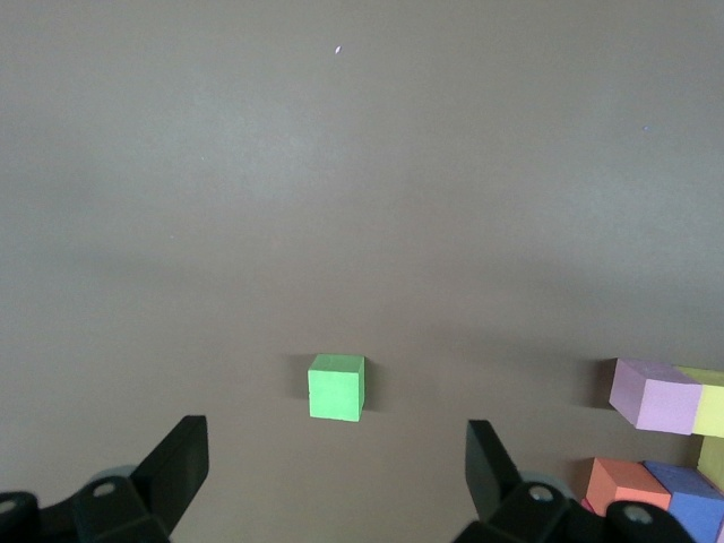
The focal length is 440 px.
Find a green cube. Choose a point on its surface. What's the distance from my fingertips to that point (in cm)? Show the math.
Where the fingertips would meet: pixel (338, 442), depth: about 16.4 cm
Green cube: pixel (336, 387), depth: about 50.8 cm
Forward = object depth - fingertip depth = 50.8 - 16.4 = 34.4 cm
Right of the fingertips: about -2.3 cm
Down from the fingertips: about 6.6 cm
Distance = sqrt(forward^2 + right^2 + down^2) = sqrt(34.4^2 + (-2.3)^2 + 6.6^2) = 35.1 cm
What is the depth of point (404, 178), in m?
0.52
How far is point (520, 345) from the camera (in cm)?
54.3
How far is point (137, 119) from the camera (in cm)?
53.4
